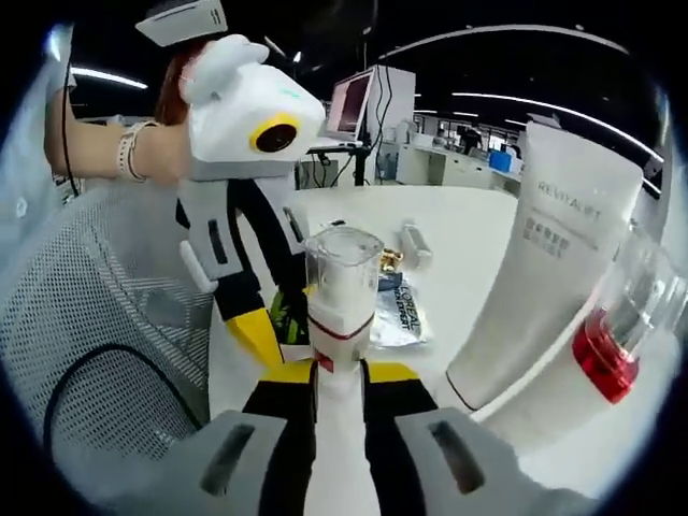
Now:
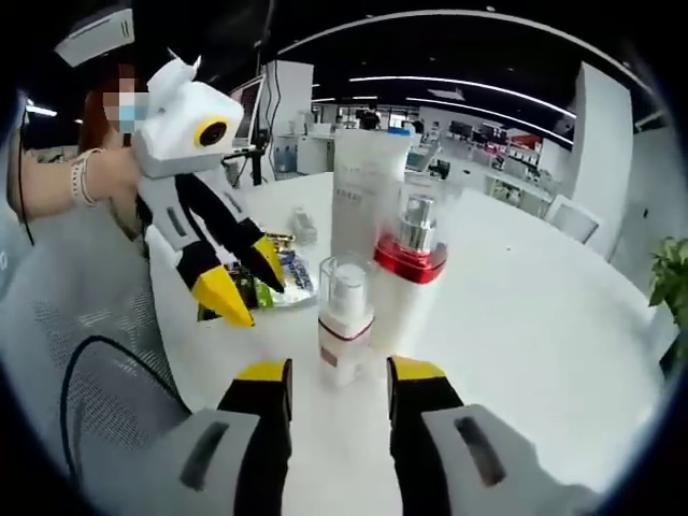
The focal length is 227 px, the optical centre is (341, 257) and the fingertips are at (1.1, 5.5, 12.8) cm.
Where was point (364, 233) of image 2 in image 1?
[559, 299]
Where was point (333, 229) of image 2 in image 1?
[502, 274]
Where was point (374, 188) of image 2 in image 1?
[592, 235]
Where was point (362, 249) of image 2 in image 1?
[547, 318]
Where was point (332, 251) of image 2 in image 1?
[489, 304]
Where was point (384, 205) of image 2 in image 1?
[602, 267]
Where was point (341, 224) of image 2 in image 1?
[522, 273]
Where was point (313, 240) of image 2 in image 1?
[427, 265]
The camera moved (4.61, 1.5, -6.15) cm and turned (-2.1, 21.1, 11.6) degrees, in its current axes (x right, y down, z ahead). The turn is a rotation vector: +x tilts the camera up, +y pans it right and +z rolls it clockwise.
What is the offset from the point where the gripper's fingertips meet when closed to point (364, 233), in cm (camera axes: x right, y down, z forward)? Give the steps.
Same point in image 1: (559, 299)
Lens distortion: too large to triangulate
Estimated depth ≈ 14.8 cm
Right of the camera = (x - centre x) * depth / focal length = (364 - 341) * 14.8 / 227 = 1.5 cm
Down from the camera = (y - centre y) * depth / focal length = (233 - 257) * 14.8 / 227 = -1.6 cm
Offset = (right, down, depth) - fingertips = (1.5, -1.6, 14.8) - (1.1, 5.5, 12.8) = (0.4, -7.1, 2.0) cm
Is that point where the fingertips would close? no
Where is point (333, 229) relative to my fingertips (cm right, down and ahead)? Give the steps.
Same point in image 1: (502, 274)
Lens distortion: too large to triangulate
Estimated depth ≈ 17.0 cm
Right of the camera = (x - centre x) * depth / focal length = (333 - 341) * 17.0 / 227 = -0.6 cm
Down from the camera = (y - centre y) * depth / focal length = (229 - 257) * 17.0 / 227 = -2.1 cm
Offset = (right, down, depth) - fingertips = (-0.6, -2.1, 17.0) - (1.1, 5.5, 12.8) = (-1.7, -7.6, 4.2) cm
Is that point where the fingertips would close? no
